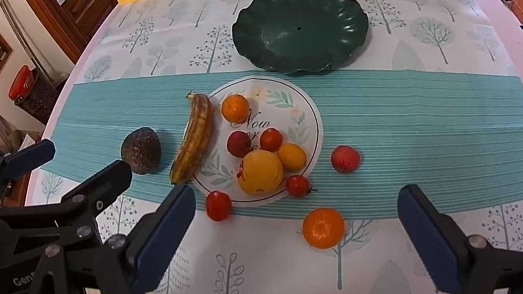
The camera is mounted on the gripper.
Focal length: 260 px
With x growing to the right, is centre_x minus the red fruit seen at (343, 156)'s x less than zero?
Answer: Yes
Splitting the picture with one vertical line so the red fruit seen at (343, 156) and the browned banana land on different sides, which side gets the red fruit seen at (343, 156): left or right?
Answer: Right
